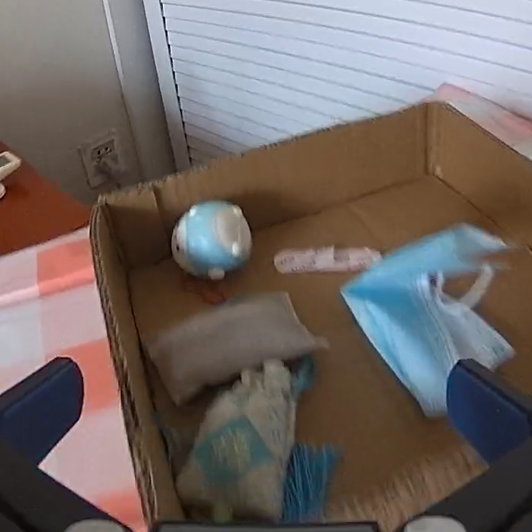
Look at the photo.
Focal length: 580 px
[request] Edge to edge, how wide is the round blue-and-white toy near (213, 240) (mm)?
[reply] Roughly 48mm.
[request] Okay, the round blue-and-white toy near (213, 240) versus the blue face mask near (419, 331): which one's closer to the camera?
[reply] The blue face mask is in front.
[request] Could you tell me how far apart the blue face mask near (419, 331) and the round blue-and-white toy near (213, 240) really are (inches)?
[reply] ~5.1in
